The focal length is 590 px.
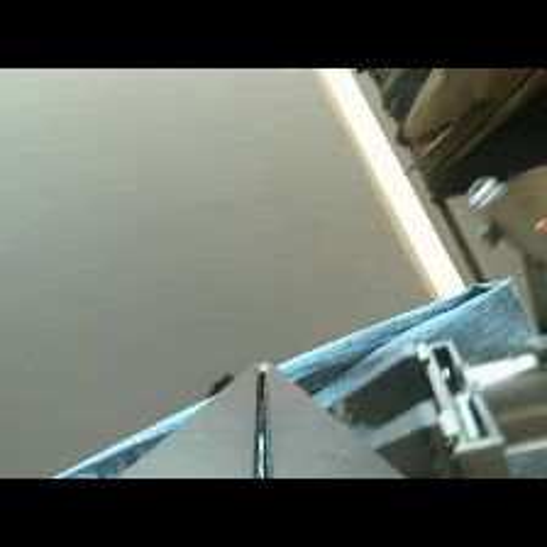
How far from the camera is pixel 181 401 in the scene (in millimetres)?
500

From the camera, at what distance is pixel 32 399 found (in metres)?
0.465

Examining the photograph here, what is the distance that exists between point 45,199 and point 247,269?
0.196 metres

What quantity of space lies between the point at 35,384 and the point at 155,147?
0.844ft

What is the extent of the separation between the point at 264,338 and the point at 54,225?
0.215 m

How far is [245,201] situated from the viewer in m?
0.595

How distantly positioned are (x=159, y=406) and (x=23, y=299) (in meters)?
0.145

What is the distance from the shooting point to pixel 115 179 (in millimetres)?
558

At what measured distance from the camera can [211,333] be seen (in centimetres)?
53.1

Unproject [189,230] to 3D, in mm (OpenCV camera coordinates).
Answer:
(-63, -51, 563)

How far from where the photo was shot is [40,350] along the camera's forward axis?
0.480m

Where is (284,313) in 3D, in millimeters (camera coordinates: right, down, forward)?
(28, 29, 561)

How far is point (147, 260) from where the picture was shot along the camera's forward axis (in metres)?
0.538

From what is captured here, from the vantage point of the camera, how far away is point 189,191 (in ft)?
1.898

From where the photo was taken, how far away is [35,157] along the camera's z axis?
54.0 cm

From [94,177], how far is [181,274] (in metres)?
0.125

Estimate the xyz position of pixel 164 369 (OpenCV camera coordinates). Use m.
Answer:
(-0.078, 0.074, 0.506)

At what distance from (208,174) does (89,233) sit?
13.7cm
